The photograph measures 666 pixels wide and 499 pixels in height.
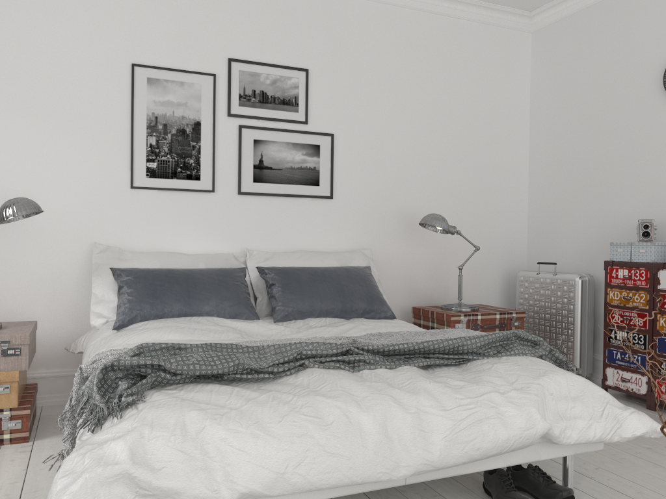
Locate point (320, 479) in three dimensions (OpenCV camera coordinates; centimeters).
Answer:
(-4, 70, 175)

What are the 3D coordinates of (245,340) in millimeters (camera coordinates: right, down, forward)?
(-431, 448, 2845)

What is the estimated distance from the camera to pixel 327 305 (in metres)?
3.57

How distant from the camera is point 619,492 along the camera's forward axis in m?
2.43

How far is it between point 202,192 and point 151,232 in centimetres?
43

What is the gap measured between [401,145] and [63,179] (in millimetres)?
2449

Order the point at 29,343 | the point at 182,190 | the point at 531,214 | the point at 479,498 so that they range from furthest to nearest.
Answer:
the point at 531,214 > the point at 182,190 > the point at 29,343 > the point at 479,498

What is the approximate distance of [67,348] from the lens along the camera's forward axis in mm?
3426

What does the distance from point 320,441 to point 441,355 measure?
0.90 m

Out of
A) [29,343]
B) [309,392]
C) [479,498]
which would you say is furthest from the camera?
[29,343]

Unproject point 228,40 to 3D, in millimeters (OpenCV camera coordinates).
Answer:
(-723, -1448, 3994)

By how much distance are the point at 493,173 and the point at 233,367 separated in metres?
3.46

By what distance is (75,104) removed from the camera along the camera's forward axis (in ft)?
11.9

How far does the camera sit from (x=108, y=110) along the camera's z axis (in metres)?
3.69

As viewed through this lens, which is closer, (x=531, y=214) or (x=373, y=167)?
(x=373, y=167)

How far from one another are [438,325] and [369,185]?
119 centimetres

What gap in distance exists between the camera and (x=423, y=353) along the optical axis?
2494 millimetres

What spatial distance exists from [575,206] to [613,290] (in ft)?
2.98

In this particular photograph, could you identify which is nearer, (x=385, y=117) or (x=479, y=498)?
(x=479, y=498)

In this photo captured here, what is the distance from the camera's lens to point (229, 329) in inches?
123

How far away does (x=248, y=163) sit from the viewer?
406 centimetres

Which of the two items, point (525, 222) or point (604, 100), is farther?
point (525, 222)

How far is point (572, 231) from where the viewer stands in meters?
4.61
